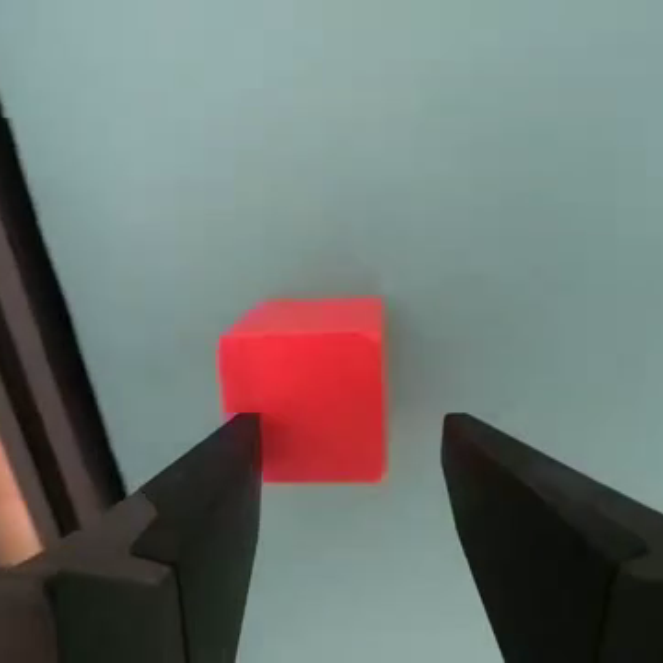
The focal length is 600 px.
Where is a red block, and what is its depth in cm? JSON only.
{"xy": [302, 343], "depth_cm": 10.0}
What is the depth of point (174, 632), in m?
0.059
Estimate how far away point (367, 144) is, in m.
0.111
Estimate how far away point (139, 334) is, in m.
0.127
